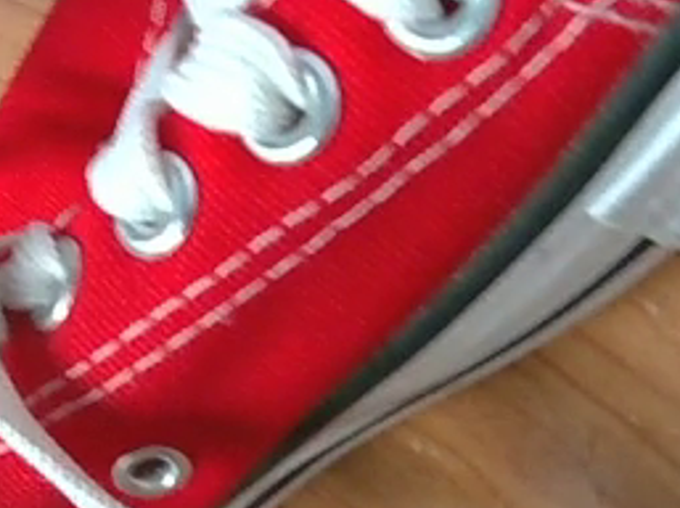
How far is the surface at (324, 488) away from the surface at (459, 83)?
2.9 in

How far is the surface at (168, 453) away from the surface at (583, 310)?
1.9 in

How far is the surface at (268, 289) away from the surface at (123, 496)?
1.2 in

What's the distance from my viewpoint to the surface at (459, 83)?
3.5 in

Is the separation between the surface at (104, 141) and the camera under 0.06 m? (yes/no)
No

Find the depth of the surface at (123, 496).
4.3 in

